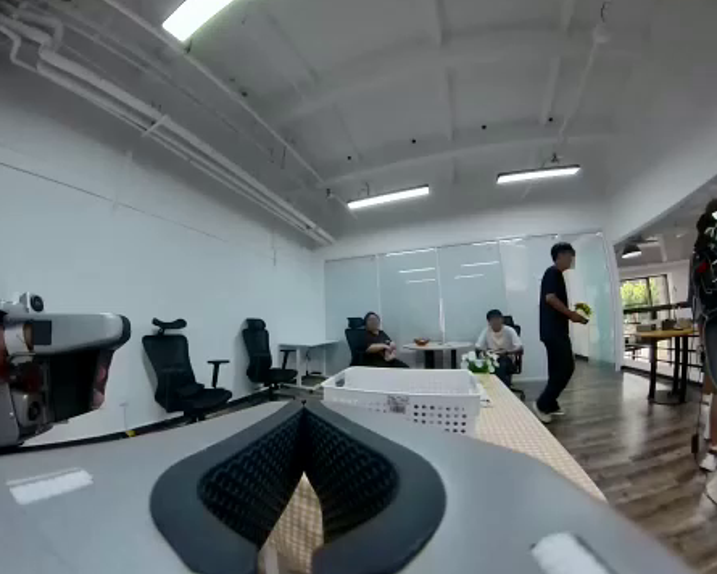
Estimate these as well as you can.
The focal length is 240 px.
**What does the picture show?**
A wide-angle view of an office-like room with a white basket on a table, black office chairs along a white wall, two people seated at the back and others standing on the right.

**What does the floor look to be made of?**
The floor looks like wood planks.

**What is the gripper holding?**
Nothing.

**Need depth of pixel (532, 320) from the camera. Roughly is fine.**
About 12 ft from the camera.

**Given the basket at (411, 400) and pixel (258, 366), return the one farther from the camera.**
Pixel (258, 366) sits farther back.

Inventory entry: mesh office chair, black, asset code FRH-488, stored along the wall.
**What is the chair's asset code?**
The chair's asset code is FRH-488.

**Give me the direct distance from pixel (292, 308) to the basket at (411, 400). Roughly is fine.**
approx 12 ft

**How far off is pixel (529, 200) from whoever took this picture? Roughly is fine.**
It's roughly 12 ft from the lens.

